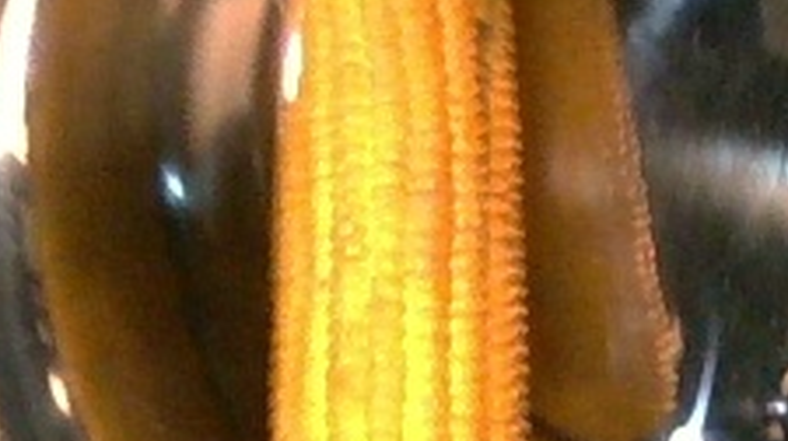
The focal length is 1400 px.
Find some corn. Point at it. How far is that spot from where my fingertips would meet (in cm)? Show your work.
Where the fingertips would meet: at (513, 368), depth ≈ 10.0 cm
Corn: at (397, 351), depth ≈ 26.8 cm
Ahead = object depth − fingertip depth = 26.8 − 10.0 = 16.8 cm
Right of the fingertips ≈ -0.9 cm
Down from the fingertips ≈ 3.4 cm
Total distance = √(ahead² + right² + down²) = √(16.8² + (-0.9)² + 3.4²) = 17.2 cm
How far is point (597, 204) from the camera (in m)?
0.317
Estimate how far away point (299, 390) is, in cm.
27.8
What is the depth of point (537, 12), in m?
0.320
